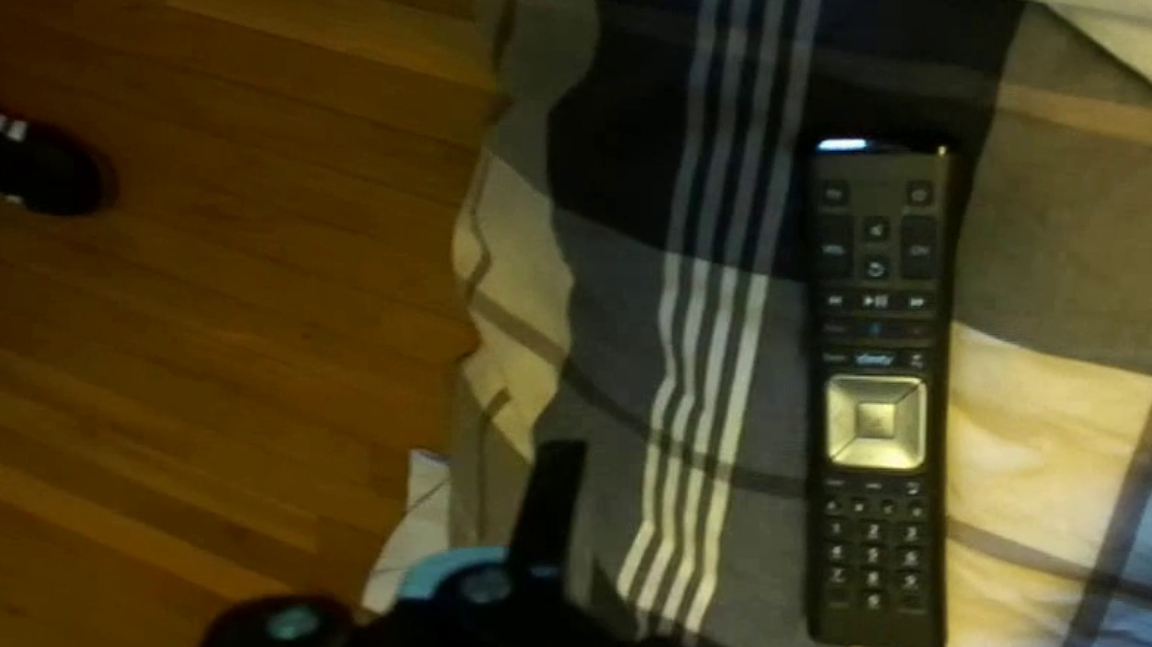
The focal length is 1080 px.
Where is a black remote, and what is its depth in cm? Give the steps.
Pixel: (876, 547)
Edges: (821, 398), (946, 399)
Apparent size = sqrt((946 - 821)^2 + (399 - 398)^2) = 125 px
True size ≈ 4.1 cm
Depth = focal length * true size / apparent size = 1080 * 4.1 / 125 = 35.4 cm
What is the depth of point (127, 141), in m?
1.25
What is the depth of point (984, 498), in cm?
38.0
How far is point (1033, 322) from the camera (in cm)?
34.6
